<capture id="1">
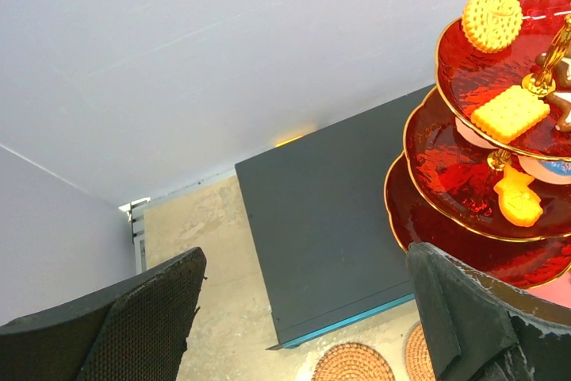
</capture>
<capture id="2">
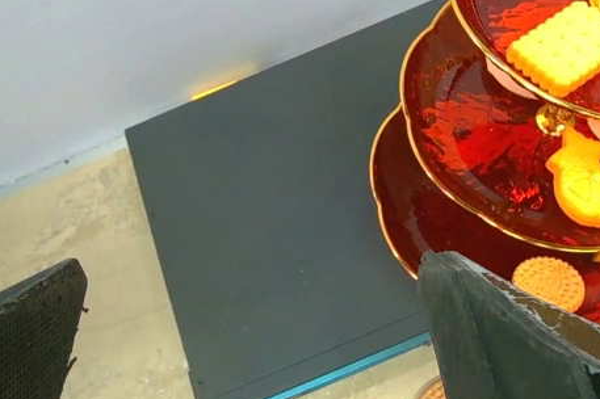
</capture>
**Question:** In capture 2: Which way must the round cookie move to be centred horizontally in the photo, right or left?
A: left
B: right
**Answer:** A

